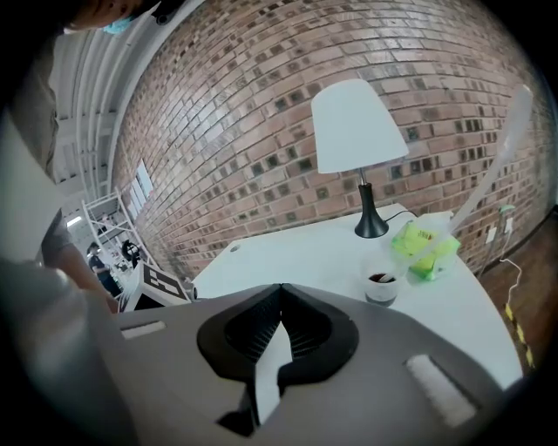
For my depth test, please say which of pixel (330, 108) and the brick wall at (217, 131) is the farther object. Probably the brick wall at (217, 131).
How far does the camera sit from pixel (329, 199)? Maybe 47.3cm.
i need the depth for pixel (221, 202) It's about 63.2cm away.
